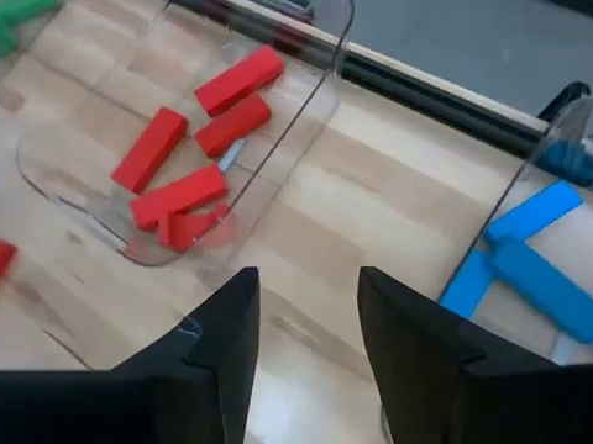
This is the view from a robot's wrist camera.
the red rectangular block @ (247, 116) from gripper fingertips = 30cm
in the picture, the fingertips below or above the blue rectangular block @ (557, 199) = Below
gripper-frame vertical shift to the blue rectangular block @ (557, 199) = Down by 4cm
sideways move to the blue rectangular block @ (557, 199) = Right by 21cm
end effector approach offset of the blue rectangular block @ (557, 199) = 21cm
